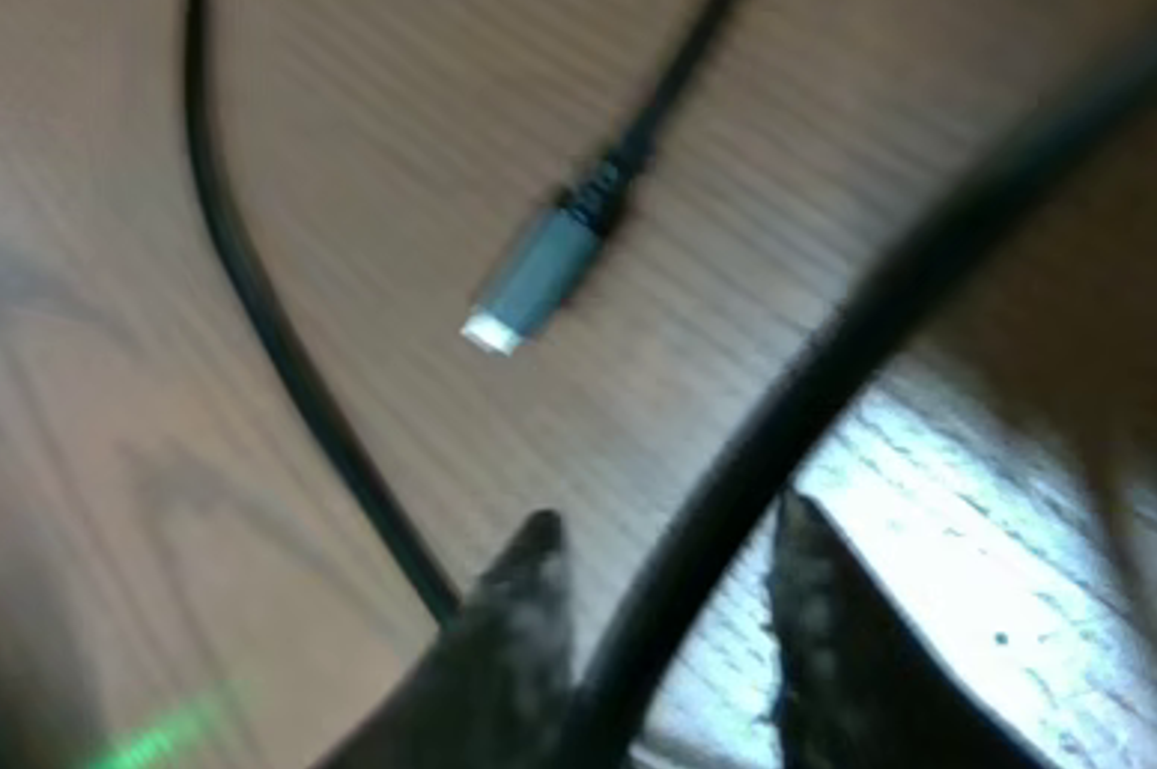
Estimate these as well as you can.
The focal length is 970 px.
Grasp planning: width of the black USB plug @ (532, 281)? Answer in centimetres. Format: JSON -> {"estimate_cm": 1.1}
